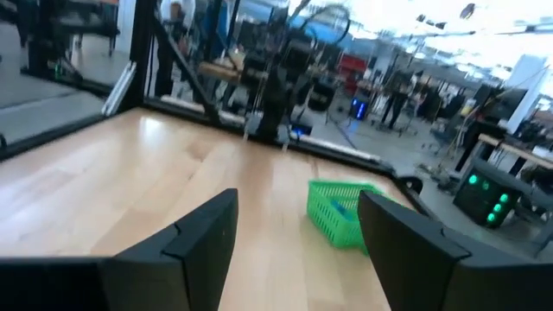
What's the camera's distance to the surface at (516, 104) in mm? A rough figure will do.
Approx. 3195 mm.
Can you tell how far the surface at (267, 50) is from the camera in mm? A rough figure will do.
Approx. 566 mm.
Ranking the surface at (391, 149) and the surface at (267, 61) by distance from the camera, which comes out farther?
The surface at (391, 149).
